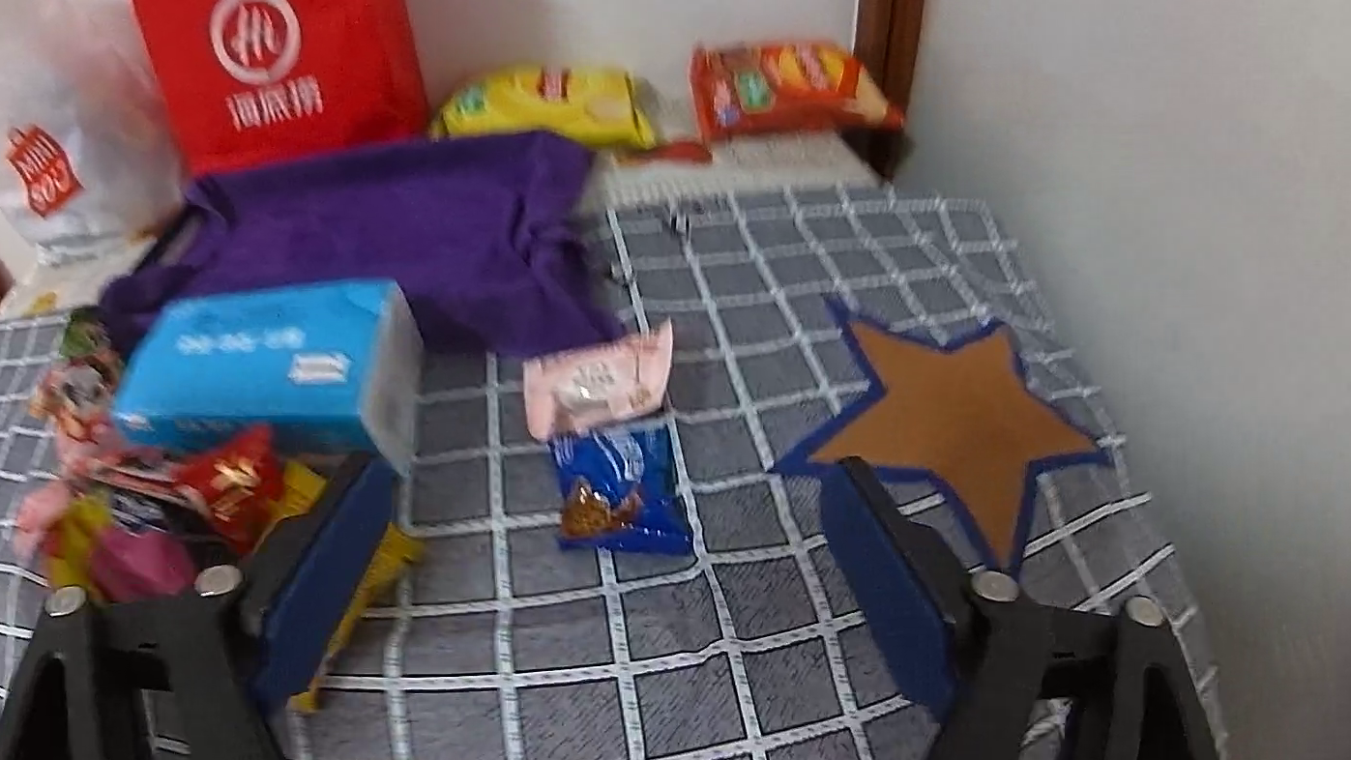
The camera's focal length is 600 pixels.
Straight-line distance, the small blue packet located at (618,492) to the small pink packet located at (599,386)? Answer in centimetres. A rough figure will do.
5 cm

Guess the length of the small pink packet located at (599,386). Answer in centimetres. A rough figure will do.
7 cm

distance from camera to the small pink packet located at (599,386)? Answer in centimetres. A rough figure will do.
27 cm

